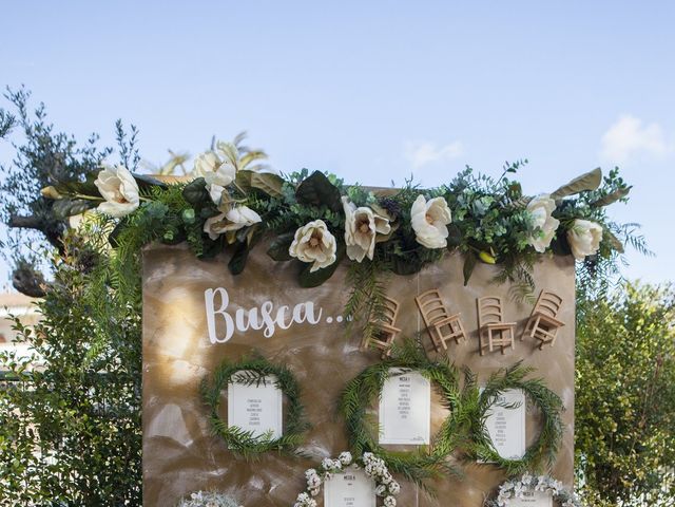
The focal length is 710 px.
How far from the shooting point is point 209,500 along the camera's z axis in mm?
2777

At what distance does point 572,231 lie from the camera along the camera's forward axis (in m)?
3.10

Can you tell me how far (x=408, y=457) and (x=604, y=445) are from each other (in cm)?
187

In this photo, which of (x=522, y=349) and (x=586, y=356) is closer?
(x=522, y=349)

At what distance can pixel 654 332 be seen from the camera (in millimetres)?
4492

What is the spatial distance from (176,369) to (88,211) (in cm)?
83

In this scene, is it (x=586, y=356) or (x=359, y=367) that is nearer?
(x=359, y=367)

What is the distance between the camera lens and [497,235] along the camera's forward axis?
9.68ft

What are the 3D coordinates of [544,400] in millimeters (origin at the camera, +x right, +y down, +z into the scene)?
(911, 647, 3104)

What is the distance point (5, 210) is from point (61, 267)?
2.08 m

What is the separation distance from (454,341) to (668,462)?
7.10 ft

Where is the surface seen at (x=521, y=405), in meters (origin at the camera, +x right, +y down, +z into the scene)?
(0.81, 0.67, 3.12)

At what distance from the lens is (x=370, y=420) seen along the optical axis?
2.98 meters

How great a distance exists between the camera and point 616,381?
4336mm

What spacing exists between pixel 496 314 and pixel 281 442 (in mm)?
1077

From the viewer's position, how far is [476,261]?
308 centimetres

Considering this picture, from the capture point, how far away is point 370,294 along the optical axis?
2957mm

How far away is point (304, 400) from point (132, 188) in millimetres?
1107

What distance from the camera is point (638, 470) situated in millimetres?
4203

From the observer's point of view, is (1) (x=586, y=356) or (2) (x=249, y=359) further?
(1) (x=586, y=356)

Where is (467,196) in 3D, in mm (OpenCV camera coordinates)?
(547, -237, 2963)
